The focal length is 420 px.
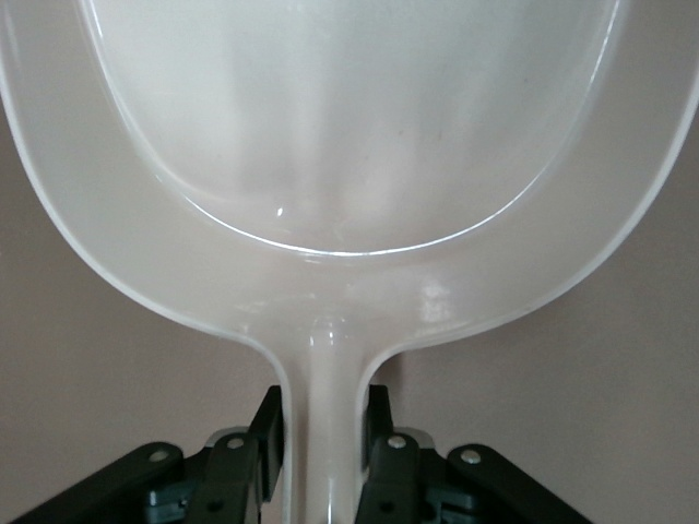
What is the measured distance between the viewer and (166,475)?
10.5cm

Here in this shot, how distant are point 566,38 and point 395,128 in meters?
0.069

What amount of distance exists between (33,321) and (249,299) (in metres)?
0.145

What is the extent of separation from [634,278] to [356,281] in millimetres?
124

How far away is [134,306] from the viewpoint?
0.212 metres

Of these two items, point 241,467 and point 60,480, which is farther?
point 60,480

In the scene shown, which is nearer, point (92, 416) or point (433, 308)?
point (433, 308)

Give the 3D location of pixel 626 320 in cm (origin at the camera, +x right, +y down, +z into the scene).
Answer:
(12.5, 2.5, 19.2)

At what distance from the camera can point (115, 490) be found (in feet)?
0.314

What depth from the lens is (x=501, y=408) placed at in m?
0.212

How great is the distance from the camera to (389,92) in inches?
6.48

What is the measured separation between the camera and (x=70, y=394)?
0.232m

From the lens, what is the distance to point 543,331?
0.648 ft

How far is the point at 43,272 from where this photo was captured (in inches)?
8.26

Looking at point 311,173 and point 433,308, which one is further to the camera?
point 311,173

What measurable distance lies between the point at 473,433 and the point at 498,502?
0.132 metres

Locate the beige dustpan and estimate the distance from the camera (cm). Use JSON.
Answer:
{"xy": [328, 164], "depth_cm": 17.4}

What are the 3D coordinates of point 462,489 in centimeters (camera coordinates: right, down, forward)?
(2.7, 5.5, 10.4)
